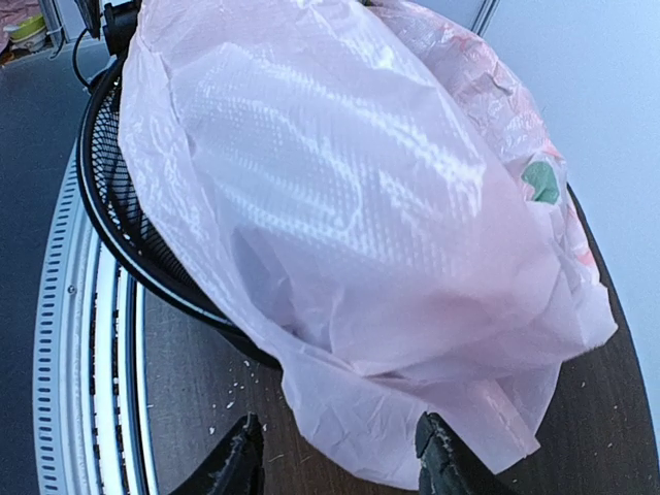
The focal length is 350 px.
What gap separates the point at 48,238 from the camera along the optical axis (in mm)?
348

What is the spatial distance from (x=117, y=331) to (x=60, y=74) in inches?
22.07

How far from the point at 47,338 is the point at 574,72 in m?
0.922

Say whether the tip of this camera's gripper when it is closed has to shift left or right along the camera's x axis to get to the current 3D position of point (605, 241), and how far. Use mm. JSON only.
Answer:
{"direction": "right", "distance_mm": 478}

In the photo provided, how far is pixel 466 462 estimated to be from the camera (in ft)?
0.206

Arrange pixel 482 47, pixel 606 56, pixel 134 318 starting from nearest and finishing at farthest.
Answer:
pixel 482 47 < pixel 134 318 < pixel 606 56

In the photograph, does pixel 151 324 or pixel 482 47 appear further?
pixel 151 324

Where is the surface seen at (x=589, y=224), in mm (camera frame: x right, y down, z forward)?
(467, -39, 526)

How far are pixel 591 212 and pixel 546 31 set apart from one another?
388 millimetres

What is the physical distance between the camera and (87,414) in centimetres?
27.4

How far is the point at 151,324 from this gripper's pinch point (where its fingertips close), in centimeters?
31.7

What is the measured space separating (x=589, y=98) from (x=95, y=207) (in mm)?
717

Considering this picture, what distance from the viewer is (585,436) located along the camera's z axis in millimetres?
342

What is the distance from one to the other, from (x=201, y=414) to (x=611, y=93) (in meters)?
0.762

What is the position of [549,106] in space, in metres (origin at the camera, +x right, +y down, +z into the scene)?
(0.439, -0.284, 0.587)

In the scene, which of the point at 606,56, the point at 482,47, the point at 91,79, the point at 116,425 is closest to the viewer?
the point at 482,47

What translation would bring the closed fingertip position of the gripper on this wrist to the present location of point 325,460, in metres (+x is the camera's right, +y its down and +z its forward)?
(-0.011, 0.159, 0.210)

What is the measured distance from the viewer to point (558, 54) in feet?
1.736

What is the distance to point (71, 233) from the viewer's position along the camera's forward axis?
1.177 feet

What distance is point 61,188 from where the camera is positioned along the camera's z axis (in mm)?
384

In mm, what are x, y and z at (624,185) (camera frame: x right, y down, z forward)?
(489, -102, 444)

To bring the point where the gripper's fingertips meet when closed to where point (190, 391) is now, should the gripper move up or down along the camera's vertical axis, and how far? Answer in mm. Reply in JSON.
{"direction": "down", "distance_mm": 93}

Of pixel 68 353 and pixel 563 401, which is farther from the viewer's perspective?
pixel 563 401

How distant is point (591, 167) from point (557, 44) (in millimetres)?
262

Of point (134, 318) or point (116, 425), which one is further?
point (134, 318)

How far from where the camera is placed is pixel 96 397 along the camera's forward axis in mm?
286

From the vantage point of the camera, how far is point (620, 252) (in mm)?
463
